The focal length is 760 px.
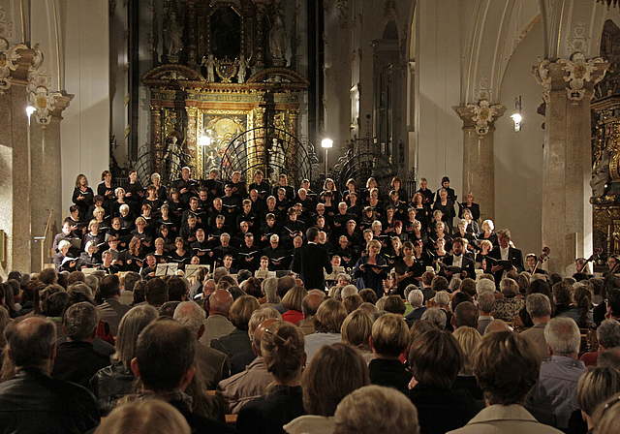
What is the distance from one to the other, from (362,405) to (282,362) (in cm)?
131

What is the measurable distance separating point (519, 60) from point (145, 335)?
61.8 ft

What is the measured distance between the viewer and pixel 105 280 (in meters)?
6.50

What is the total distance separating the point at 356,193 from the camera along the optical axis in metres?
15.0

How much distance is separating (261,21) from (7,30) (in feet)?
46.6

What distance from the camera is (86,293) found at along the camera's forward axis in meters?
5.89

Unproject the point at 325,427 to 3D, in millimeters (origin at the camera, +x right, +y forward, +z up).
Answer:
(54, 2562, -710)

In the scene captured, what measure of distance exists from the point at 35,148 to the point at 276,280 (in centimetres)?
1114

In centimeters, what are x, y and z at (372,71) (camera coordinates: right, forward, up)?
(188, 2289, 439)

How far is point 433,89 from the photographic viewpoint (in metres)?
17.6

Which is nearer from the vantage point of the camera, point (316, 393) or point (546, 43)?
point (316, 393)

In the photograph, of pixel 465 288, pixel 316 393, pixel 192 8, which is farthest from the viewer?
pixel 192 8

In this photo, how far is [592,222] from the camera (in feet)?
43.5

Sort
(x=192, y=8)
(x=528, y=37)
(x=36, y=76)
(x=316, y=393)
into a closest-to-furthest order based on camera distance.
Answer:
(x=316, y=393) → (x=36, y=76) → (x=528, y=37) → (x=192, y=8)

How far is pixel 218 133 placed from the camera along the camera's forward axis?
978 inches

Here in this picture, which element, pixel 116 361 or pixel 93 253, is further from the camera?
pixel 93 253

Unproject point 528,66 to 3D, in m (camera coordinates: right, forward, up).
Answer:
(5.72, 19.89, 3.94)

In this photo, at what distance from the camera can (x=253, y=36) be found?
25344mm

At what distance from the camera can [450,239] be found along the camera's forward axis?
14.2m

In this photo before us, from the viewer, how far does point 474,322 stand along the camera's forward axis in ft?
16.5

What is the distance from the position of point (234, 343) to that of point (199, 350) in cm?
62

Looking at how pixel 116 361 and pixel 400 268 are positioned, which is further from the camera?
pixel 400 268

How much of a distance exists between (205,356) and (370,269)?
6.28 m
